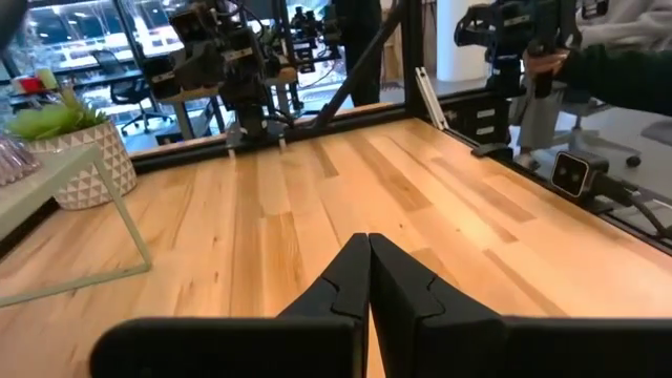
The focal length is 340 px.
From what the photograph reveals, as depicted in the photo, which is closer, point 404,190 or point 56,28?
point 404,190

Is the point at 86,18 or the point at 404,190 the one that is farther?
the point at 86,18

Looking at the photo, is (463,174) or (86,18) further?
(86,18)

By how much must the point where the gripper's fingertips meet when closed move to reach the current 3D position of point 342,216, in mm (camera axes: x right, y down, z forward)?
(-4, 13, 334)

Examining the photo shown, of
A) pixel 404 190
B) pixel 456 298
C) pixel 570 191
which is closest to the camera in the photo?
pixel 456 298

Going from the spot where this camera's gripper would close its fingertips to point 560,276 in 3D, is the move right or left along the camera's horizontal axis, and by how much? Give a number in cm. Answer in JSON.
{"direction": "right", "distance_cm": 18.9}

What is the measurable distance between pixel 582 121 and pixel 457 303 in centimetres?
308.9

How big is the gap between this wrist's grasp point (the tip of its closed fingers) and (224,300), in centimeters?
27.2

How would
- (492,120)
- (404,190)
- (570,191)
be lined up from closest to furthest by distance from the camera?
1. (570,191)
2. (404,190)
3. (492,120)

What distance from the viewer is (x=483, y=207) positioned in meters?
0.417

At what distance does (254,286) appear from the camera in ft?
1.148

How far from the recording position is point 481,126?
819 mm

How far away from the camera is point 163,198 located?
1.891 feet

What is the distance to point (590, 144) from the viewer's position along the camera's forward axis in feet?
7.641

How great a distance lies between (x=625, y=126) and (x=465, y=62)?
1.958 metres

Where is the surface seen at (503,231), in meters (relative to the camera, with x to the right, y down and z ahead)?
(0.180, 0.043, 0.369)

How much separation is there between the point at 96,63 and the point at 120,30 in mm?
470

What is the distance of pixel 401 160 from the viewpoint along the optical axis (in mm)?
581

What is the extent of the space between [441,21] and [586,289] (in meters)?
4.424

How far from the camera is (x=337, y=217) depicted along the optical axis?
0.445 metres

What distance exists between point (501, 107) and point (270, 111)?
54.3 cm

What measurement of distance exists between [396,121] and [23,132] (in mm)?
675

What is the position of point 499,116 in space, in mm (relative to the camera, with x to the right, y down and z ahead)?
(389, -184, 816)

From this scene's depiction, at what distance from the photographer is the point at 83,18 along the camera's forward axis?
368.8 cm

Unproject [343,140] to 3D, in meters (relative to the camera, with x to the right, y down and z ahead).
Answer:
(0.012, -0.109, 0.713)

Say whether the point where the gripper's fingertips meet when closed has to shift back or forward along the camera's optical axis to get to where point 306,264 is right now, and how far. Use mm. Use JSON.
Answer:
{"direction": "forward", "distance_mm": 260}

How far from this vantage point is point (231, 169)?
0.654m
